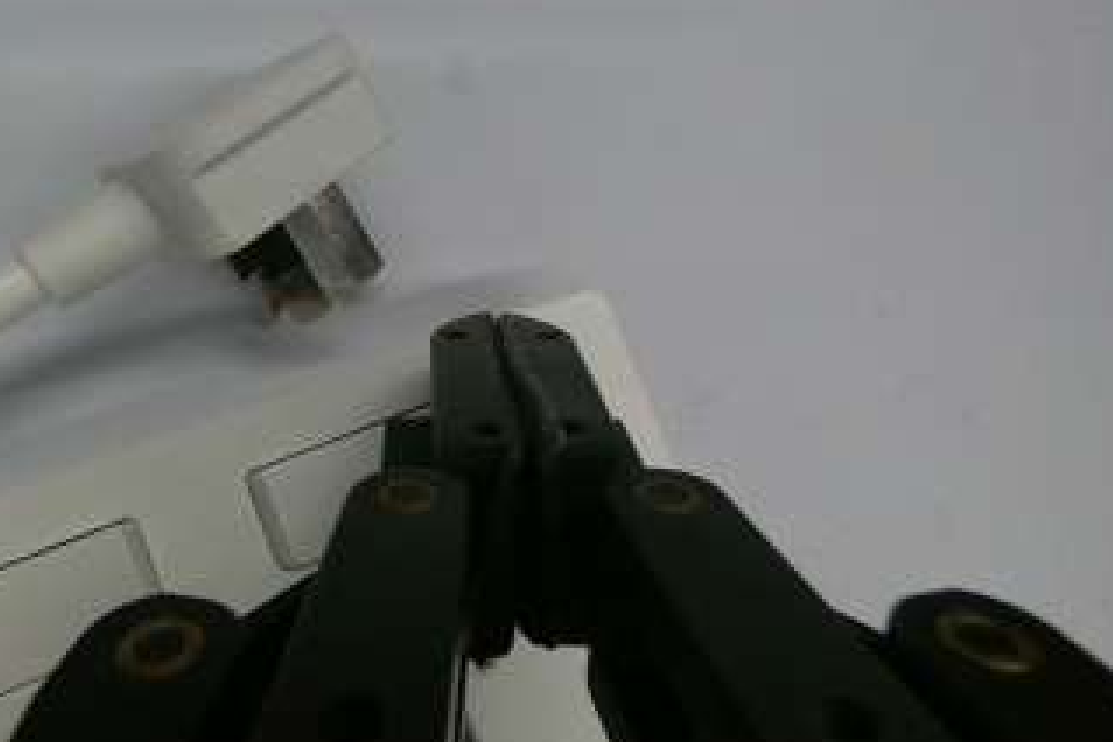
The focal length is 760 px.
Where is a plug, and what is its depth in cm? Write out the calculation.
Position in the image: (236, 176)
Edges: (194, 254), (389, 130)
Size in pixels = √((389 − 194)² + (254 − 130)²) = 231 px
Physical size ≈ 3.2 cm
Depth = focal length × physical size ÷ size in pixels = 760 × 3.2 ÷ 231 = 10.5 cm
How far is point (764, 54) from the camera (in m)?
0.173
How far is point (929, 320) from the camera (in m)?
0.174
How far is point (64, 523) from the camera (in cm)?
9.2
